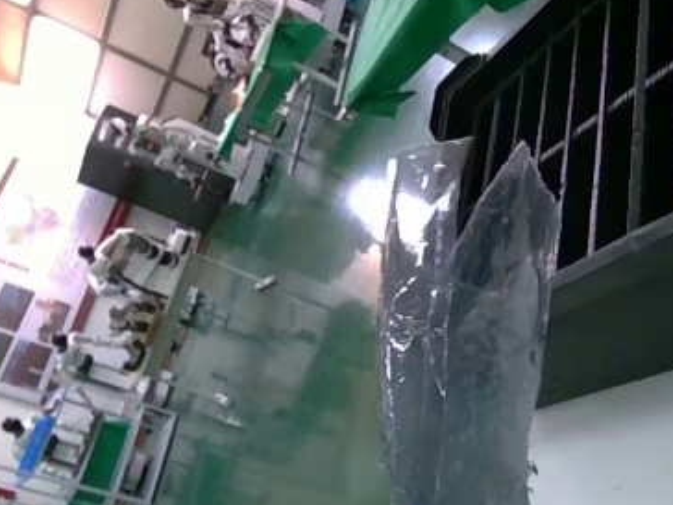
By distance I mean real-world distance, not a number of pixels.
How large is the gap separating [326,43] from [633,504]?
5864 millimetres

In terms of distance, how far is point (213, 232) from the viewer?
8.51m

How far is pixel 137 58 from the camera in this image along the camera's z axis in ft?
27.63

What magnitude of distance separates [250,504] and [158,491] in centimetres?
276.8

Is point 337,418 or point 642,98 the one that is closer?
point 642,98

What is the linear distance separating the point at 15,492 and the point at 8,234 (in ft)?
8.94

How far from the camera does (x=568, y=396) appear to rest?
63.3 cm

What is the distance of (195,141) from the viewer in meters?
6.84

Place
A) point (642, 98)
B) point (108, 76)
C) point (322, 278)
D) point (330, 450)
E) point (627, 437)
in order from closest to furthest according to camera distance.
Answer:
point (642, 98)
point (627, 437)
point (330, 450)
point (322, 278)
point (108, 76)

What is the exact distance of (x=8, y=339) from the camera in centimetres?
749.4

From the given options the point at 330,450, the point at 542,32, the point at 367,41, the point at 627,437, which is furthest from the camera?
the point at 330,450

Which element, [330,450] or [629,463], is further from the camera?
[330,450]

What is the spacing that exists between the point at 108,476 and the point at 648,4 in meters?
6.47

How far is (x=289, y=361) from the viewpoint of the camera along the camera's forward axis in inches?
173.32

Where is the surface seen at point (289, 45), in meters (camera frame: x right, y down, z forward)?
(-0.349, -1.567, 5.699)

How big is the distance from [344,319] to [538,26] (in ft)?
10.37

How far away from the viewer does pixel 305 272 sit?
4.80m

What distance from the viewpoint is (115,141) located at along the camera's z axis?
756.4 centimetres

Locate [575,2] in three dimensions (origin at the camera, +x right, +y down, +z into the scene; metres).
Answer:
(0.211, -0.219, 0.641)

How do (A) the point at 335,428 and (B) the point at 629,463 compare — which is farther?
(A) the point at 335,428

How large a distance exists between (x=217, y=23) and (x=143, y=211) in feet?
9.56

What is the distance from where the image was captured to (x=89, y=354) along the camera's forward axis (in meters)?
6.72

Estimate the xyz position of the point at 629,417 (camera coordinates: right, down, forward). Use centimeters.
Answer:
(23.8, 13.3, 56.5)
